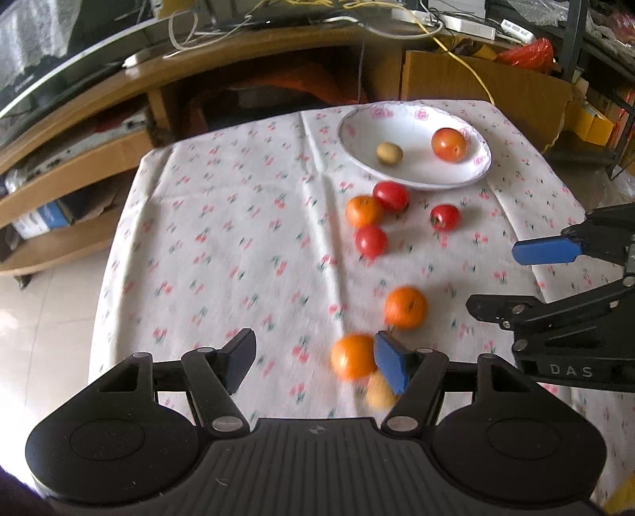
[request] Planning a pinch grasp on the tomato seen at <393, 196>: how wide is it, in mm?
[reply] Approx. 35 mm.
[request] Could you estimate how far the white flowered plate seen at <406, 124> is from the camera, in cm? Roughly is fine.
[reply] Approx. 35 cm.
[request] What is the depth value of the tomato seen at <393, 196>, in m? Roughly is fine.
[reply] Approx. 0.26 m.
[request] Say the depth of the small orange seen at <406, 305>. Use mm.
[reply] Approx. 199 mm.
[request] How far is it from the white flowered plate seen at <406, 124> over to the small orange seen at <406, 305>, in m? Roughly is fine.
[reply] Approx. 0.27 m.
